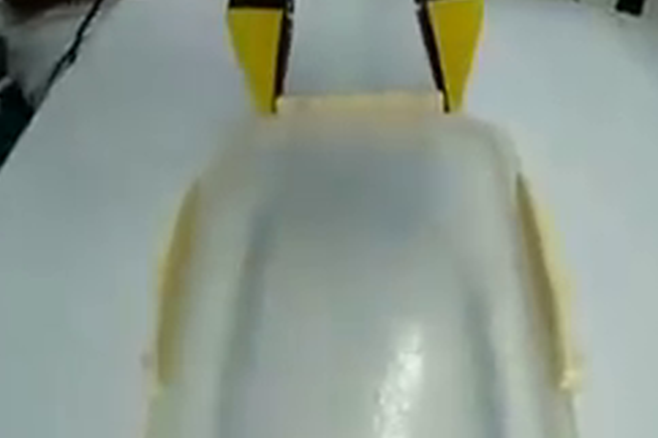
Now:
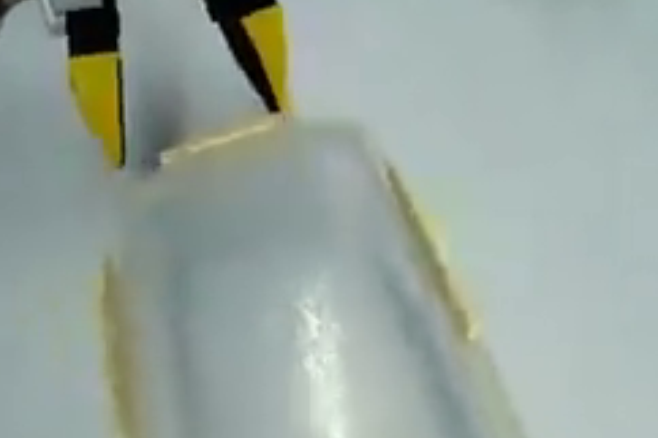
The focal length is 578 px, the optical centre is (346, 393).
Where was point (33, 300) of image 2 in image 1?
out of view
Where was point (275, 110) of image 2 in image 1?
moved
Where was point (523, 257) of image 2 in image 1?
out of view
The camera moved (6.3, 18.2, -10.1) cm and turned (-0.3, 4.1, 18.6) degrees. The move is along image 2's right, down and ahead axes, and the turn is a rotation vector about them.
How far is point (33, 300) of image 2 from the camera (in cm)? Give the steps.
Same point in image 1: out of view, so can't triangulate
Depth by eye ≈ 28.1 cm
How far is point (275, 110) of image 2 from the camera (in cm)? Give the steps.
Same point in image 1: it moved, so can't triangulate
Depth by eye ≈ 23.1 cm
